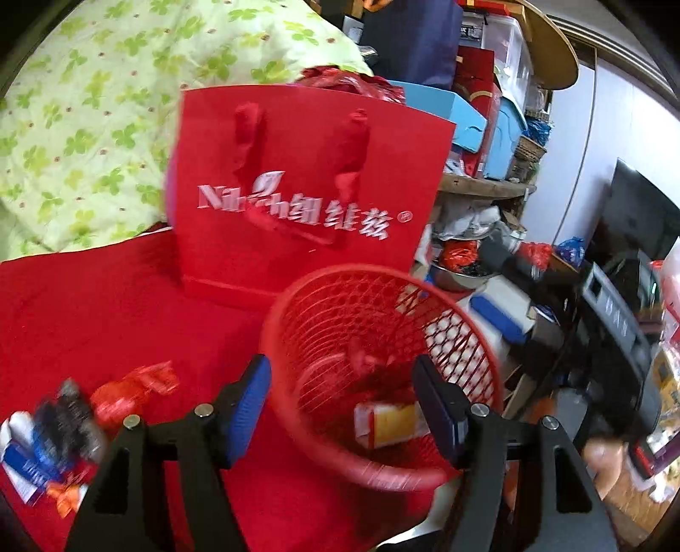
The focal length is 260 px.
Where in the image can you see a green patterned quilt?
(106, 106)

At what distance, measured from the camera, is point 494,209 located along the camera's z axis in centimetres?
104.1

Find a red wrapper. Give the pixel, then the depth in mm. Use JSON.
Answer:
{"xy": [361, 359], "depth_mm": 354}

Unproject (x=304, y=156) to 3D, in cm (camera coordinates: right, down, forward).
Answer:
(-4.0, -15.4, 26.7)

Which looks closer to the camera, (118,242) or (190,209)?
(190,209)

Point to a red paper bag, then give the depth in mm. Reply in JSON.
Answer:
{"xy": [298, 191], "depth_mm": 295}

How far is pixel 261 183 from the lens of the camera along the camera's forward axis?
0.291 m

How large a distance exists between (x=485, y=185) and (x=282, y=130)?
0.698m

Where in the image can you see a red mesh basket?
(463, 323)

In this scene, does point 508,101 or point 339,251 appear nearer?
point 339,251

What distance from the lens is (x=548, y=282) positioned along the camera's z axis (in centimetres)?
11.0

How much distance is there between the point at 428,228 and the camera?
74.3cm

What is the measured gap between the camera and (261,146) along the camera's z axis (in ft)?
0.856

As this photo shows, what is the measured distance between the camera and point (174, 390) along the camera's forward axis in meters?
0.267

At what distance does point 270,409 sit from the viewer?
282 mm

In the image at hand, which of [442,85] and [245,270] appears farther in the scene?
[442,85]

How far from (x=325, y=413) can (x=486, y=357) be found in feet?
0.648

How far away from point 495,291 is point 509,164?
31.13 inches

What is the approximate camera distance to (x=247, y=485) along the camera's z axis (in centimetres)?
20.4

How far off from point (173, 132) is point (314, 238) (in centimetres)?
64.2

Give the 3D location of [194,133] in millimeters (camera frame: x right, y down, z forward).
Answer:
(-185, -203, 250)
